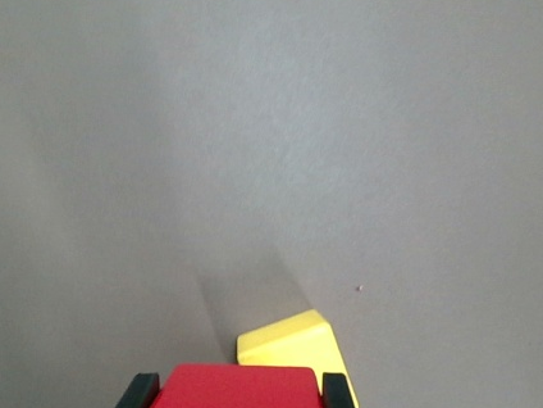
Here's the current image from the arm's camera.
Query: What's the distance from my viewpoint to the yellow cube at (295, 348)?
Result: approximately 24.7 centimetres
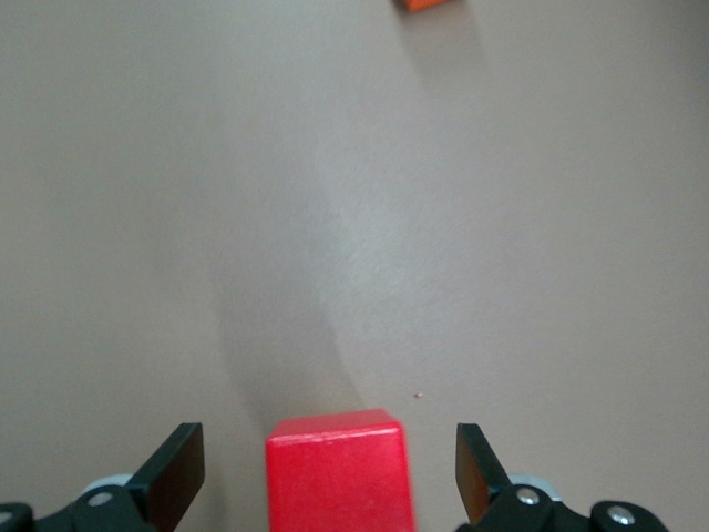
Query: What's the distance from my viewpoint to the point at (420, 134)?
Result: approximately 27.9 centimetres
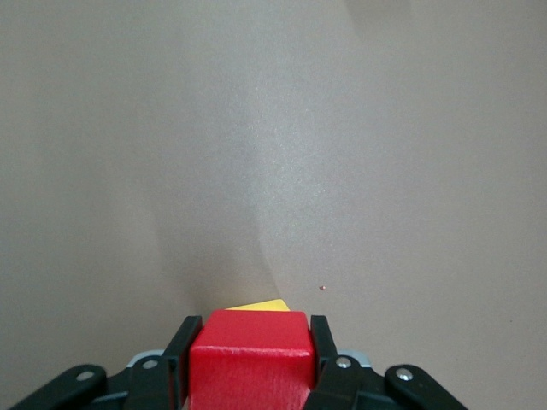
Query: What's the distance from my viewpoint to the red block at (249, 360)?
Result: approximately 12.2 centimetres
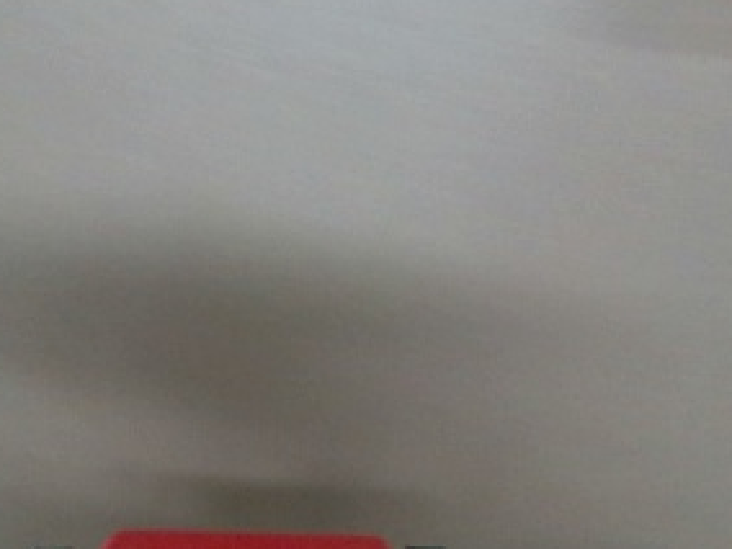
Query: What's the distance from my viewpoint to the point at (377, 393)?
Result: approximately 23.7 centimetres
